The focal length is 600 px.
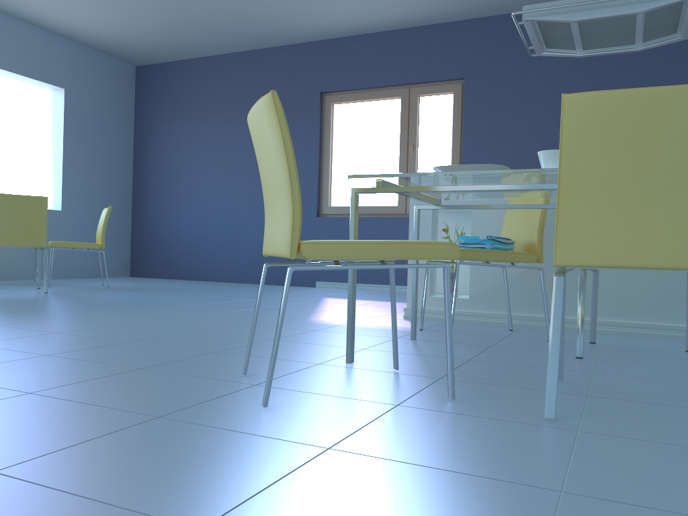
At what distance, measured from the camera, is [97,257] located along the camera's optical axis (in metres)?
6.63

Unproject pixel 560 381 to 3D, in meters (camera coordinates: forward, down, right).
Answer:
(1.69, 0.35, 0.62)

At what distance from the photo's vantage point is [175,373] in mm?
1655

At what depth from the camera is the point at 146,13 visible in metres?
5.47

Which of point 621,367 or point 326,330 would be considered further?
point 326,330

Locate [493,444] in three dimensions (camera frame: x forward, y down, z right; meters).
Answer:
(1.10, 0.35, 0.28)

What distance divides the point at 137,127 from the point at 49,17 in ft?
5.33

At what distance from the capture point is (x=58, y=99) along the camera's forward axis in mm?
6223

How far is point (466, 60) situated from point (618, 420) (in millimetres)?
4636

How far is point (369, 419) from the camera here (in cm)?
125

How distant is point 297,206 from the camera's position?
1.32 meters

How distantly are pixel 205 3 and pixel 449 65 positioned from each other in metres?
2.23

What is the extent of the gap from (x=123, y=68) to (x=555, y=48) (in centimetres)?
519

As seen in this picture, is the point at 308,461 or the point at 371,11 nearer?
the point at 308,461

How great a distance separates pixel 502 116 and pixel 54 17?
4.28 metres

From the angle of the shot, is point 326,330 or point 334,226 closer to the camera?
point 326,330

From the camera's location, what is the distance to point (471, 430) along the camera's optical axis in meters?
1.19

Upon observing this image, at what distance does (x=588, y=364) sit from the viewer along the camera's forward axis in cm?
199

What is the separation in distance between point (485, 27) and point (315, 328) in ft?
12.4

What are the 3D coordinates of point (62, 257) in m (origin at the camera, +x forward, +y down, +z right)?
(6.22, 0.00, -2.94)

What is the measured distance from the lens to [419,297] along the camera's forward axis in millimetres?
3262

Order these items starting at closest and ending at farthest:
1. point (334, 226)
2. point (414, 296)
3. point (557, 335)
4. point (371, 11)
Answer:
point (557, 335), point (414, 296), point (371, 11), point (334, 226)

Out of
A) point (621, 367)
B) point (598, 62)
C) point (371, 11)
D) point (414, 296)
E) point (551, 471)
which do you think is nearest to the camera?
point (551, 471)
